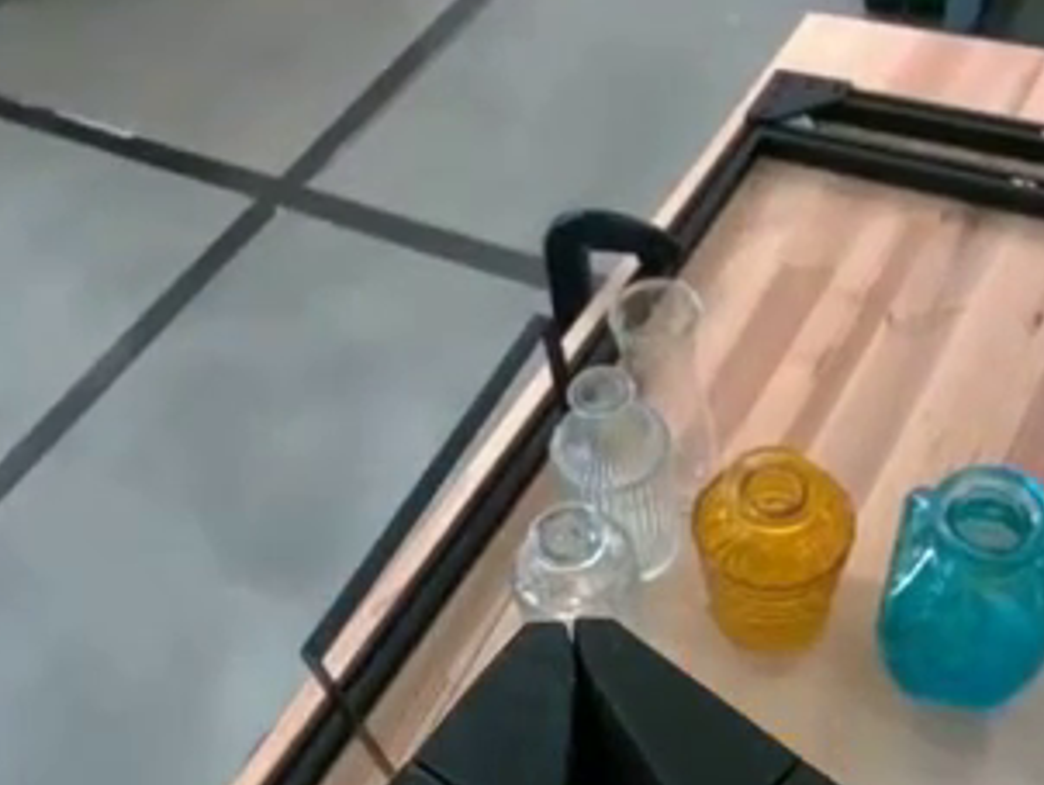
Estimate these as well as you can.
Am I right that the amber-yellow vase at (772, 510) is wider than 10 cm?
no
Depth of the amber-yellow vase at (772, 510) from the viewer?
49.1 cm
